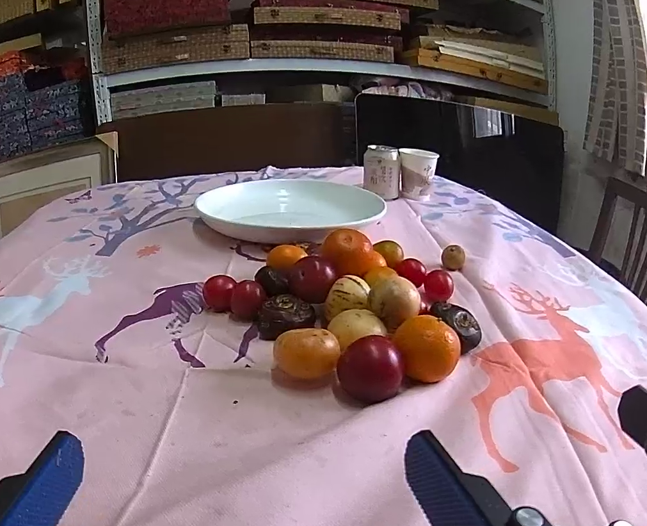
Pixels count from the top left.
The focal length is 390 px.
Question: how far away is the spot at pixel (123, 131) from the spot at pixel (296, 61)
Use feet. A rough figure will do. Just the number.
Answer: 2

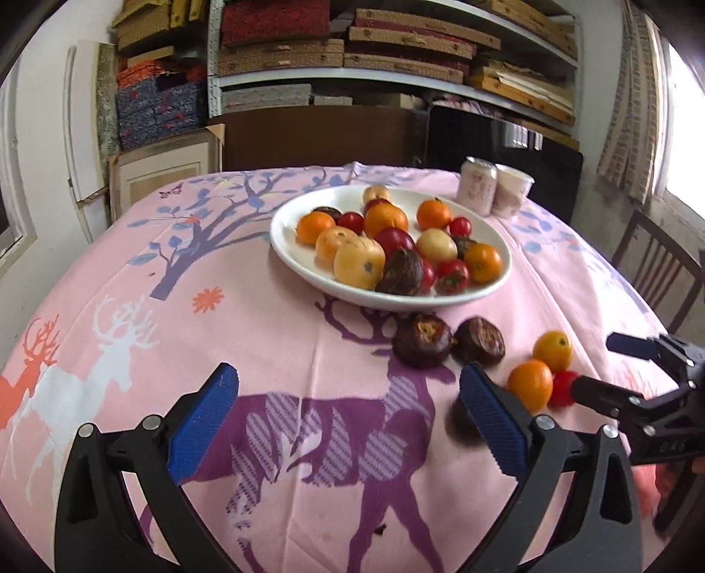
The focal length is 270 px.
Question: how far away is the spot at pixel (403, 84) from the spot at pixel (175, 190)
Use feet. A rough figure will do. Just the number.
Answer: 4

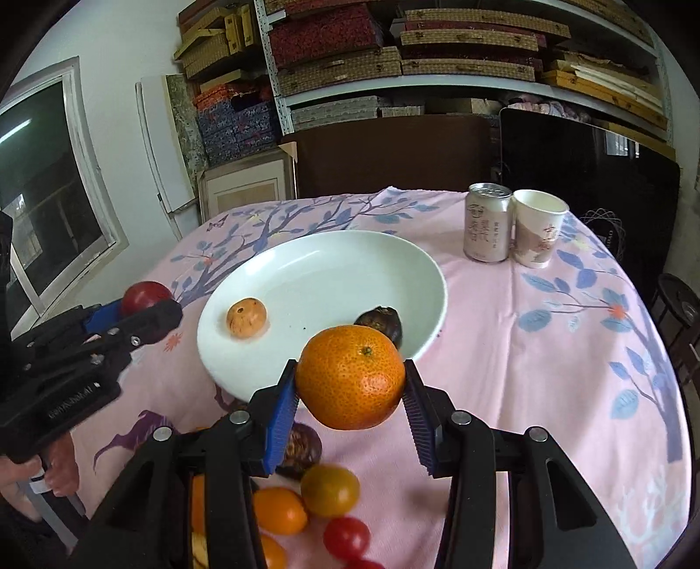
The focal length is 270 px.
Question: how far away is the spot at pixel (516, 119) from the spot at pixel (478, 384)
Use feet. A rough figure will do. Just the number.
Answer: 3

